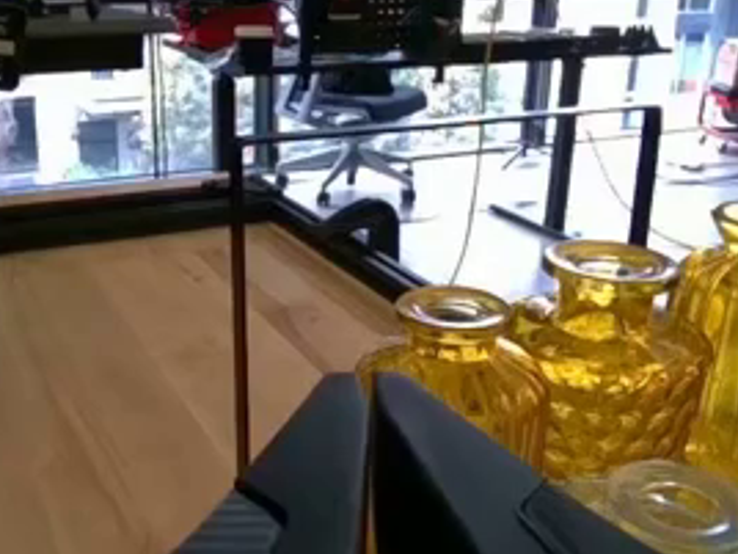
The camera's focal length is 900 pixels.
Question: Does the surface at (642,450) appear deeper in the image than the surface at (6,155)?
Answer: No.

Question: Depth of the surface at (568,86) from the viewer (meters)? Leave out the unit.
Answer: 3.426

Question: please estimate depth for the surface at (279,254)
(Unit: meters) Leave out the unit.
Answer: 0.747

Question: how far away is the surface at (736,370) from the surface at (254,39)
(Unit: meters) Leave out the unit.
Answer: 2.372

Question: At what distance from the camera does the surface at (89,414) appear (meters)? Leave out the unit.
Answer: 0.484

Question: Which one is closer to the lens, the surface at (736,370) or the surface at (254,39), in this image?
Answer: surface at (736,370)

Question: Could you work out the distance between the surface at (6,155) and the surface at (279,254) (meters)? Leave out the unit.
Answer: 2.783

